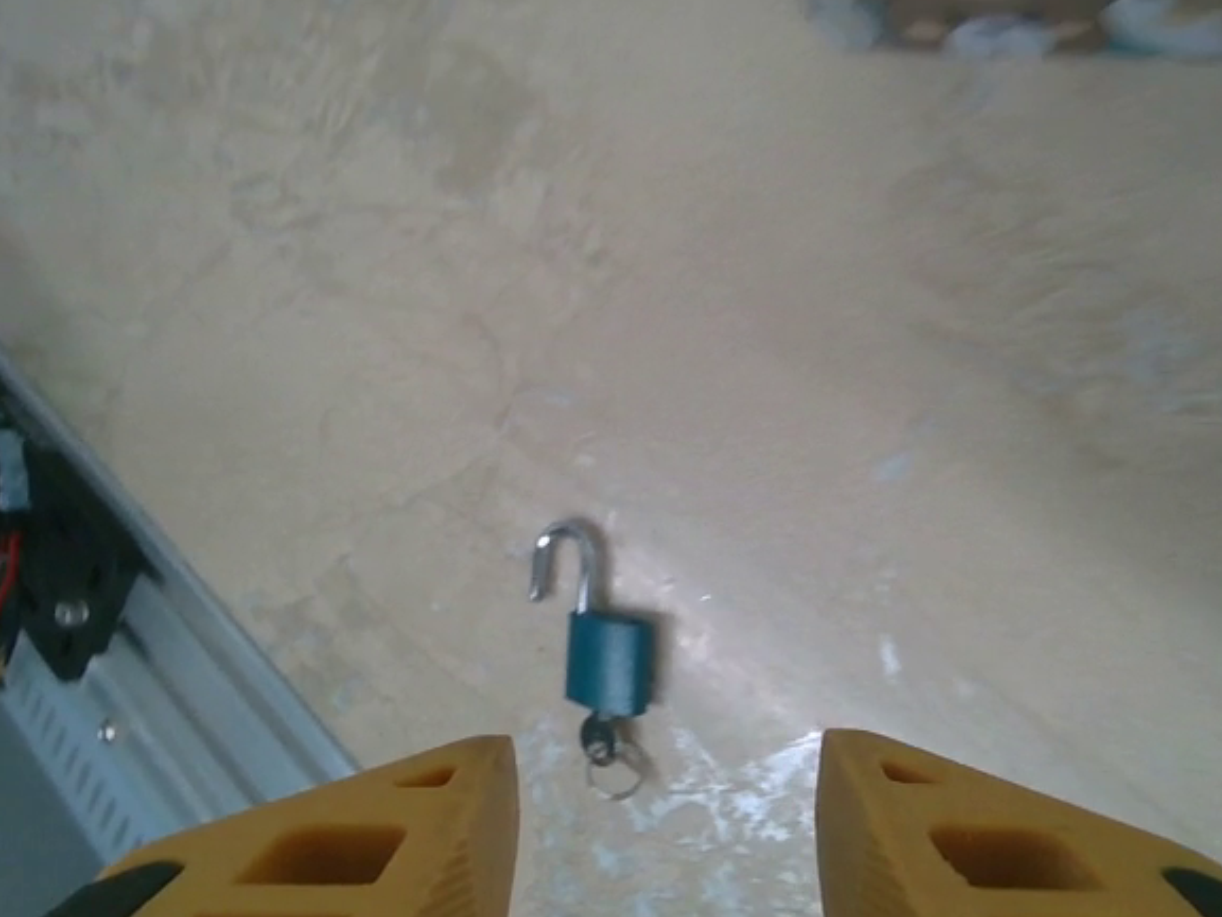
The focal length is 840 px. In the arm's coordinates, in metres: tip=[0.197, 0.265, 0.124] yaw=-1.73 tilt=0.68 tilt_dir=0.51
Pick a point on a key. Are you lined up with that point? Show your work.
Key: at (603, 741)
Spot straight below the gripper: (891, 636)
Offset right in the image ≈ -0.077 m
Offset up in the image ≈ -0.033 m
Image right, in the arm's axes = (cos(yaw), sin(yaw)) = (cos(-1.73), sin(-1.73)) = (-0.159, -0.987)
Image up, in the arm's axes = (-sin(yaw), cos(yaw)) = (0.987, -0.159)
Move = offset right * image right + offset up * image up = -0.077 * (-0.159, -0.987) + (-0.033) * (0.987, -0.159) = (-0.020, 0.081) m
New position = tip + move = (0.197, 0.265) + (-0.020, 0.081) = (0.177, 0.346) m
Length of the move = sqrt((-0.020)^2 + 0.081^2) = 0.083 m
Lined up (within 0.02 m)? 0.083 >= 0.02, so no
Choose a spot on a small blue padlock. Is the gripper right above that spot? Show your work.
Small blue padlock: at (607, 656)
Spot straight below the gripper: (891, 636)
Offset right in the image ≈ -0.071 m
Offset up in the image ≈ -0.008 m
Image right, in the arm's axes = (cos(yaw), sin(yaw)) = (cos(-1.73), sin(-1.73)) = (-0.159, -0.987)
Image up, in the arm's axes = (-sin(yaw), cos(yaw)) = (0.987, -0.159)
Move = offset right * image right + offset up * image up = -0.071 * (-0.159, -0.987) + (-0.008) * (0.987, -0.159) = (0.003, 0.071) m
New position = tip + move = (0.197, 0.265) + (0.003, 0.071) = (0.200, 0.336) m
Length of the move = sqrt(0.003^2 + 0.071^2) = 0.071 m
Lined up (within 0.02 m)? 0.071 >= 0.02, so no
